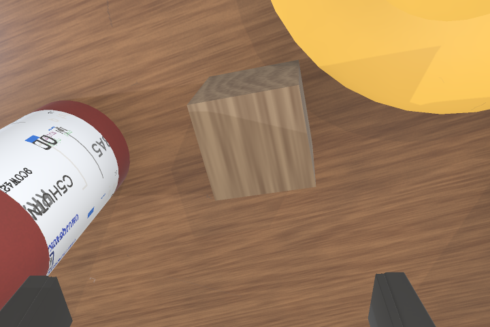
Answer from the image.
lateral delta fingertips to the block Right: 7 mm
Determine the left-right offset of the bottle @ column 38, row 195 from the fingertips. Left: 69 mm
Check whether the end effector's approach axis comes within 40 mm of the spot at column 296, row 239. No
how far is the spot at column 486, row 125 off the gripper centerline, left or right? Right: 114 mm
